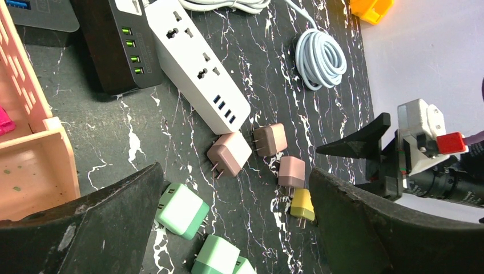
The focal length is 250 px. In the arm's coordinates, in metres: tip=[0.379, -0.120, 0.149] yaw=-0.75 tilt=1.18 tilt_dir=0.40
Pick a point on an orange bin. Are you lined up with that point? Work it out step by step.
Orange bin: pixel (39, 185)
Spot straight below the gripper: (140, 169)
Error right in the image ≈ -0.079 m
Error up in the image ≈ -0.012 m
Image right, in the arm's axes = (cos(yaw), sin(yaw)) = (cos(-0.75), sin(-0.75)) = (0.732, -0.682)
Image up, in the arm's axes = (-sin(yaw), cos(yaw)) = (0.682, 0.732)
Move = error right × image right + error up × image up = -0.079 × (0.732, -0.682) + (-0.012) × (0.682, 0.732) = (-0.066, 0.045) m
Goal = tip + move = (0.379, -0.120) + (-0.066, 0.045) = (0.313, -0.075) m
Distance to move = √((-0.066)² + 0.045²) = 0.080 m
Lined up (within 0.02 m)? 0.080 ≥ 0.02, so no
